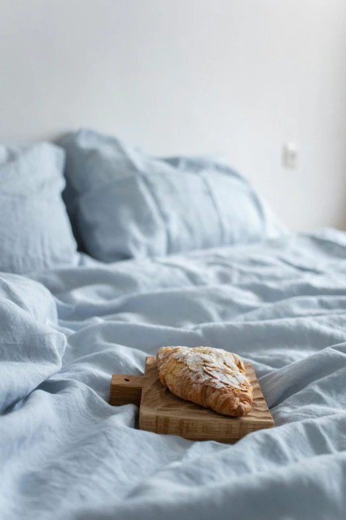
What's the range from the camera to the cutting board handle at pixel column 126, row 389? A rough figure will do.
Approx. 1.2 m.

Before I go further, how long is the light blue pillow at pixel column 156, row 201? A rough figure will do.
Approx. 0.6 m.

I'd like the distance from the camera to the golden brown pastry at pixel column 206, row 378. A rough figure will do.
Approx. 1.2 m.

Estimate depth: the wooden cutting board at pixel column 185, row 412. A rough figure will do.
Approx. 1.2 m.

